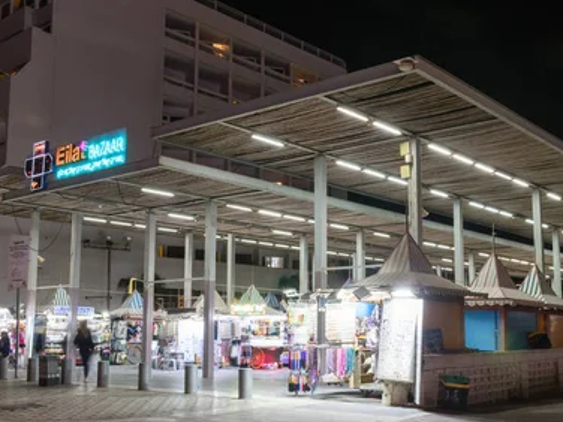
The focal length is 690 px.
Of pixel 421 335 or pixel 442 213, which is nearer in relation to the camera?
pixel 421 335

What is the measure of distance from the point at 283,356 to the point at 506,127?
14.3 metres

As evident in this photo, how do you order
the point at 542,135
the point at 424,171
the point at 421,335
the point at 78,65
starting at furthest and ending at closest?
the point at 78,65 > the point at 424,171 > the point at 542,135 > the point at 421,335

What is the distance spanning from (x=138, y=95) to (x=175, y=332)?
20508 millimetres

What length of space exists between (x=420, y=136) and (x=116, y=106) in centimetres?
2887

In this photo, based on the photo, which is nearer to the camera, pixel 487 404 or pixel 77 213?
pixel 487 404

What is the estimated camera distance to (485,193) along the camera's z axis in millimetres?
26085

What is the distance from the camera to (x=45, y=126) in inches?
1572

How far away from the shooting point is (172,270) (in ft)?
153

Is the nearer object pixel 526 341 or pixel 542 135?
pixel 542 135

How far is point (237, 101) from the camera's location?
2095 inches

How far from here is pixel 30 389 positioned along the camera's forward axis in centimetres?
1910

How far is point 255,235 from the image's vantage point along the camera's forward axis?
34.7m

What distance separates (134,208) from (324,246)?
852cm

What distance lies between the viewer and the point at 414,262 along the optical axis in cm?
1605

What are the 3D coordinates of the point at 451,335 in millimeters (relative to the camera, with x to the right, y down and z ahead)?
(4182, 3076, 16714)

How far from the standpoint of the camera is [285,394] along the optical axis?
1756cm

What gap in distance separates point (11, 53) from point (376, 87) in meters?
32.0

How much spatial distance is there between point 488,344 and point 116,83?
1180 inches

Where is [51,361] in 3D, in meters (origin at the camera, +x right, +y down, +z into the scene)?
(-6.68, 4.39, 20.49)

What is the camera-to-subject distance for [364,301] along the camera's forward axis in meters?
17.8

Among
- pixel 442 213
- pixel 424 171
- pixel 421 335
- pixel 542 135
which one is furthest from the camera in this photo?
pixel 442 213

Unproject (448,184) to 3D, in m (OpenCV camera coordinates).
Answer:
(5.99, -0.94, 24.54)
